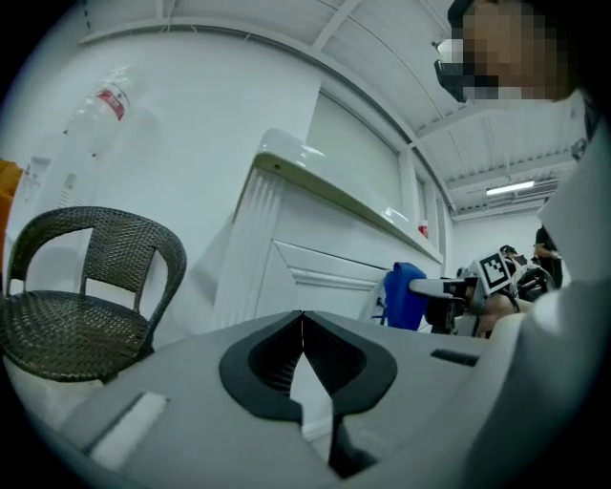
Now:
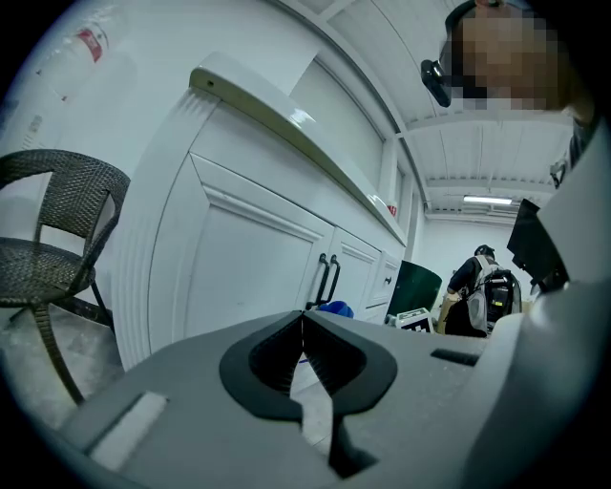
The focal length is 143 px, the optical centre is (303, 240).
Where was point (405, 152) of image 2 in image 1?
[420, 159]
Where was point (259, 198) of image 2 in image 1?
[331, 266]
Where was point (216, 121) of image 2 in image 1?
[286, 202]
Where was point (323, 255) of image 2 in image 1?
[378, 298]
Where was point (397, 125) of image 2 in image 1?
[407, 136]
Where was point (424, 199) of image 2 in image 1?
[447, 201]
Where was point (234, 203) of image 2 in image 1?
[314, 276]
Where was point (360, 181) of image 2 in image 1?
[402, 225]
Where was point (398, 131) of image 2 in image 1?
[409, 141]
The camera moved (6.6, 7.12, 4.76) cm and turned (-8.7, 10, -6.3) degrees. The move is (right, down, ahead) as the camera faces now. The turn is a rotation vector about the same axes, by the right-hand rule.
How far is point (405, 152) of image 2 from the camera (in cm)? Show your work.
In image 1: (420, 159)
Lens distortion: too large to triangulate
Depth ≈ 205.5 cm
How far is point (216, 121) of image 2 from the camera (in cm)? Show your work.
In image 1: (286, 202)
Lens distortion: too large to triangulate
Depth ≈ 14.1 cm
